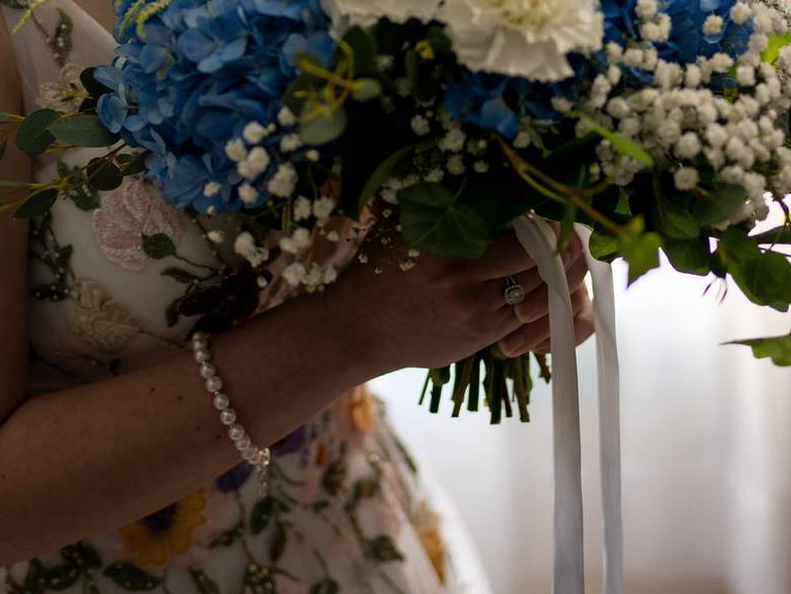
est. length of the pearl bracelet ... 7.8 centimetres
